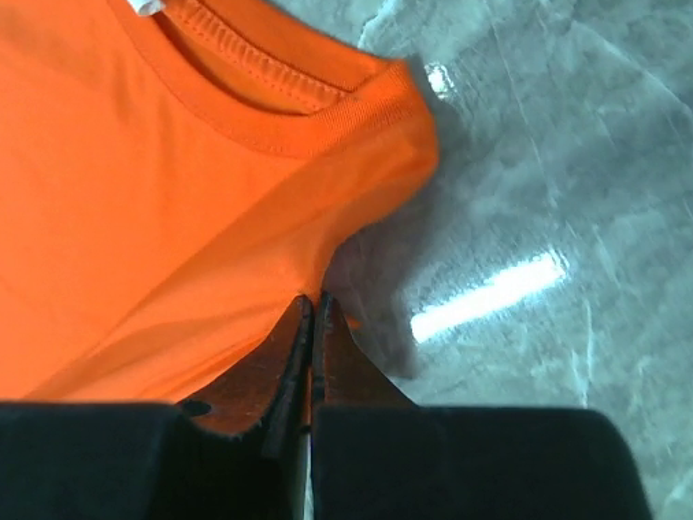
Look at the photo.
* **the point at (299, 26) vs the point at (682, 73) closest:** point at (682, 73)
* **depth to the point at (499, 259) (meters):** 0.203
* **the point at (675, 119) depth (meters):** 0.161
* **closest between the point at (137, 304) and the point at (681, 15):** point at (681, 15)
